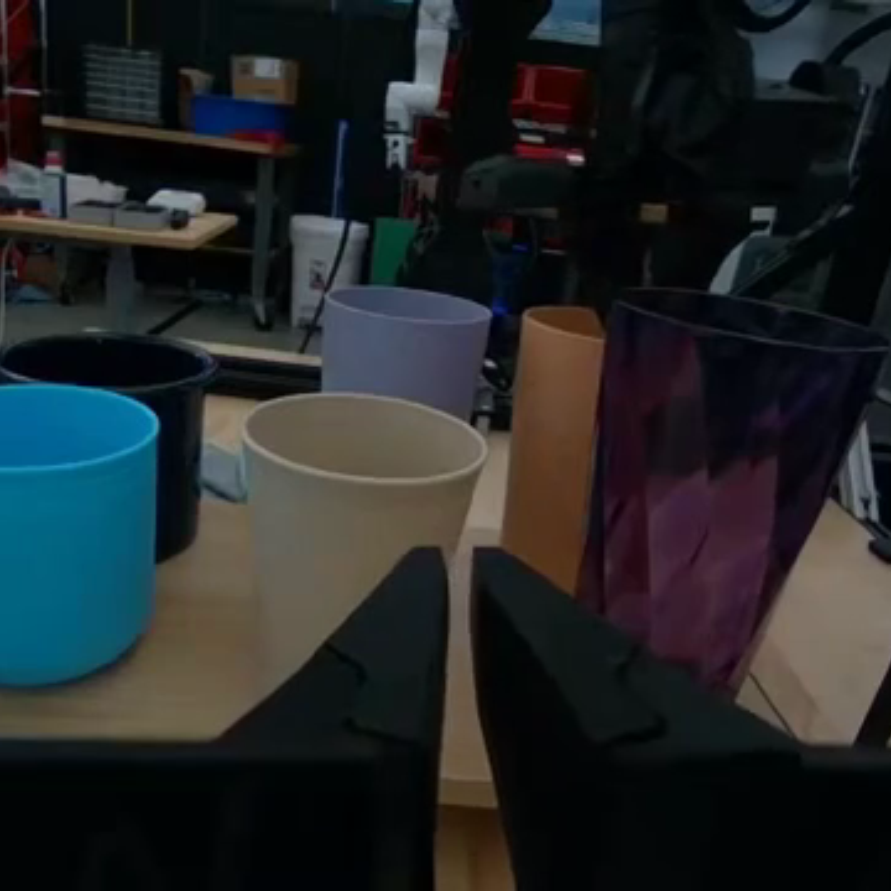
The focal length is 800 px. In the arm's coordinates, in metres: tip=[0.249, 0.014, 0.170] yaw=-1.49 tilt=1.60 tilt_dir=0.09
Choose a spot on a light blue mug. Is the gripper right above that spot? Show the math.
Light blue mug: at (23, 516)
Spot straight below the gripper: below the image
Offset right in the image: about -0.123 m
Offset up in the image: about 0.136 m
Image right, in the arm's axes = (cos(yaw), sin(yaw)) = (cos(-1.49), sin(-1.49)) = (0.081, -0.997)
Image up, in the arm's axes = (-sin(yaw), cos(yaw)) = (0.997, 0.081)
Move = offset right * image right + offset up * image up = -0.123 * (0.081, -0.997) + 0.136 * (0.997, 0.081) = (0.126, 0.134) m
Goal = tip + move = (0.249, 0.014) + (0.126, 0.134) = (0.375, 0.148) m
Length of the move = sqrt(0.126^2 + 0.134^2) = 0.184 m
Lined up (within 0.02 m)? 0.184 >= 0.02, so no
